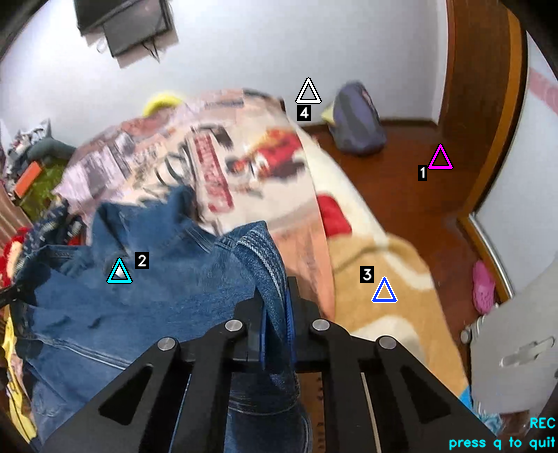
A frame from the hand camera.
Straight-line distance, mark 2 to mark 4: 1391 mm.
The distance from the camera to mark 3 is 191 mm.
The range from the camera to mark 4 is 1155 mm.
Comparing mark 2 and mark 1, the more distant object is mark 1.
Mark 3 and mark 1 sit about 1485 mm from each other.
